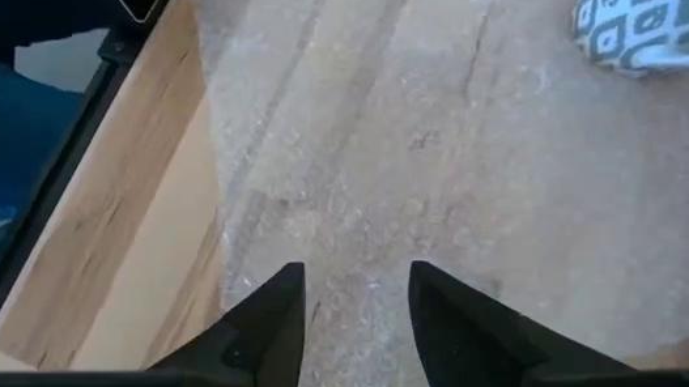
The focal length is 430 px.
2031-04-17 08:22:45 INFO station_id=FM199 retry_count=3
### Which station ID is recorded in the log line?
FM199

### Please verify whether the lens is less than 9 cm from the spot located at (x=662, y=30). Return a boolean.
False

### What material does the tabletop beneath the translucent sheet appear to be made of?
Wood

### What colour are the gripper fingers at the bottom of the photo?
Black

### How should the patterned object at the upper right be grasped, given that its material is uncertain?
Gently, with light pressure

